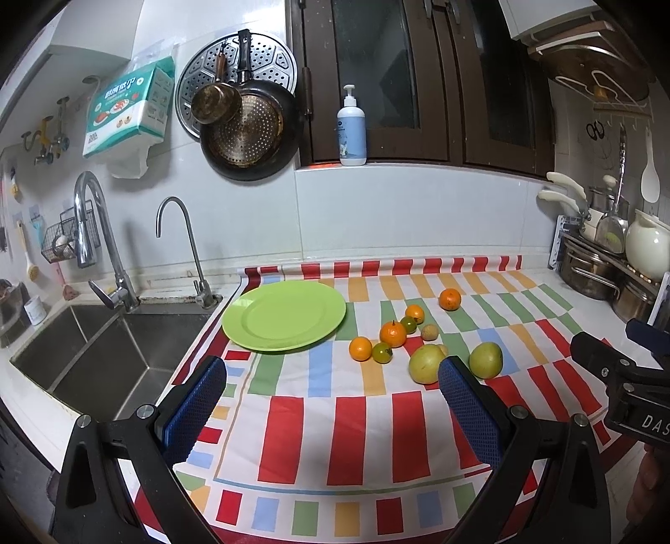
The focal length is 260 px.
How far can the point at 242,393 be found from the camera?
29.9 cm

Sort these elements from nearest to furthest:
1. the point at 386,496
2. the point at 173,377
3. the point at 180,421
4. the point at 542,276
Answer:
the point at 180,421 < the point at 386,496 < the point at 173,377 < the point at 542,276

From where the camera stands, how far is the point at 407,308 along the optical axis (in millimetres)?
421

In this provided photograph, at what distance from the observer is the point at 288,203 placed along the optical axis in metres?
0.54

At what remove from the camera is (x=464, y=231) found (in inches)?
21.98

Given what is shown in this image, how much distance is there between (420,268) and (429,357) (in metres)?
0.33

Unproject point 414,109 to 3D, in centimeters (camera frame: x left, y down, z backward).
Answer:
(-19.9, -42.3, -49.6)

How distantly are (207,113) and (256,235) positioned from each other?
30.1cm

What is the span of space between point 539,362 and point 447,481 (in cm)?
24.4

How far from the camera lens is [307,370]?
0.34 m

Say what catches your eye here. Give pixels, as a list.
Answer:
- sink (84, 356)

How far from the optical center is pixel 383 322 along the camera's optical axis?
1.402 feet

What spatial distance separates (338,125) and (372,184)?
0.15m

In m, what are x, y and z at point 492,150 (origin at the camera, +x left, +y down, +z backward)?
(-0.426, -0.354, -0.517)

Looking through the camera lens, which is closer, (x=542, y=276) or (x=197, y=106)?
(x=197, y=106)

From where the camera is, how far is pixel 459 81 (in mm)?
444

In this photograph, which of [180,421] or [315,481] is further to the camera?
[315,481]

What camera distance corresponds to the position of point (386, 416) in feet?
0.85
